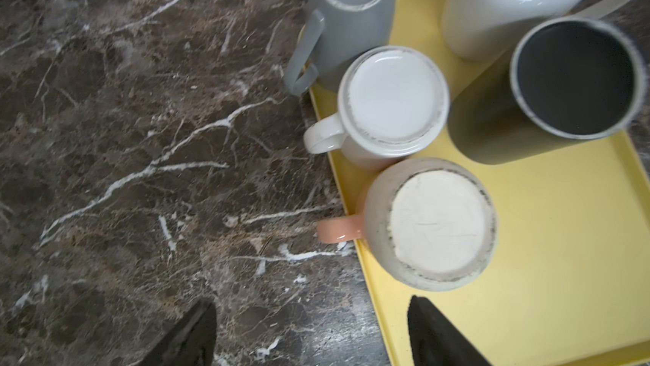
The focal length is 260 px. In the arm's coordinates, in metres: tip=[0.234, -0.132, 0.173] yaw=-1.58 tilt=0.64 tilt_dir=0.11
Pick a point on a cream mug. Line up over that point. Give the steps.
Cream mug: at (436, 223)
Going straight down, the gripper lands at: (323, 254)
Gap right in the image ≈ 0.074 m
Gap up in the image ≈ 0.030 m
Image right, in the arm's axes = (cos(yaw), sin(yaw)) = (cos(-1.58), sin(-1.58)) = (-0.009, -1.000)
Image up, in the arm's axes = (-sin(yaw), cos(yaw)) = (1.000, -0.009)
Move = gap right × image right + gap up × image up = 0.074 × (-0.009, -1.000) + 0.030 × (1.000, -0.009) = (0.029, -0.074) m
Target = tip + move = (0.234, -0.132) + (0.029, -0.074) = (0.263, -0.206) m
Distance to move = √(0.029² + (-0.074)²) = 0.079 m
Lined up to begin with (within 0.02 m)? 0.079 ≥ 0.02, so no
